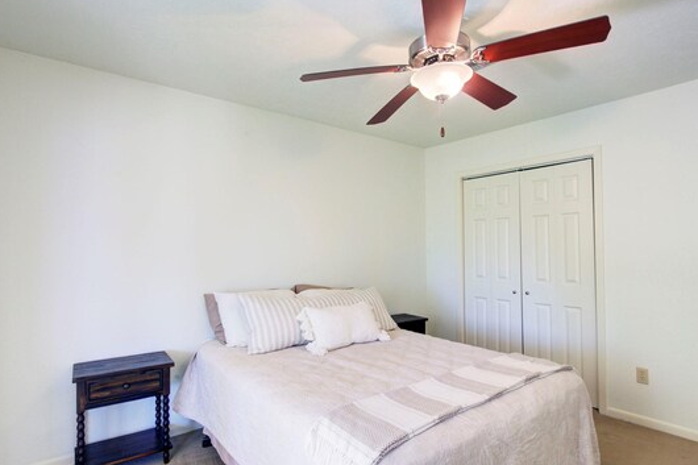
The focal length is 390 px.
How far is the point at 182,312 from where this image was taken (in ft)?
8.70

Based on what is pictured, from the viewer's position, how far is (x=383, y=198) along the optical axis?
3938 mm

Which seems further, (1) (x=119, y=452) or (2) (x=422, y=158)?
(2) (x=422, y=158)

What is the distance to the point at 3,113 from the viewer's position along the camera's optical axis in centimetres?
214

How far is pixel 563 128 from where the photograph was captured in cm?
327

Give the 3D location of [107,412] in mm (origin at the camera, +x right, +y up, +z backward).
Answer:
(-1482, -1108, -2352)

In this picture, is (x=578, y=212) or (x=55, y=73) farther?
(x=578, y=212)

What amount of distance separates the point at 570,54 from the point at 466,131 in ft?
4.77

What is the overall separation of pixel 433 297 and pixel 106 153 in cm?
324

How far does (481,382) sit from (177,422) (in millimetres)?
2035

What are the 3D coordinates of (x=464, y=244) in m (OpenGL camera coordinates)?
(1.16, -0.13, -4.00)

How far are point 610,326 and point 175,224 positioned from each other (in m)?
3.28

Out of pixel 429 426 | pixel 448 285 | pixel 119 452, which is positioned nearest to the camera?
pixel 429 426

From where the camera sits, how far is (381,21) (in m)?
1.90

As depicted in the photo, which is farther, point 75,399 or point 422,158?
point 422,158

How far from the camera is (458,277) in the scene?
399 centimetres

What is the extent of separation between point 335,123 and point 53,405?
9.17 feet

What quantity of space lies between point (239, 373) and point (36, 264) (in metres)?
1.33

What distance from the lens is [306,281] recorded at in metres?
3.30

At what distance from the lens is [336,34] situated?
201 centimetres

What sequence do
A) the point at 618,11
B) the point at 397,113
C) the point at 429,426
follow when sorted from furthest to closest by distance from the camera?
the point at 397,113 → the point at 618,11 → the point at 429,426

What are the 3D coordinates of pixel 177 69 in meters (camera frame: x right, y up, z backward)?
(-1.05, 0.99, -2.40)

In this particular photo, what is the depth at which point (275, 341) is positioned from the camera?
8.02 feet
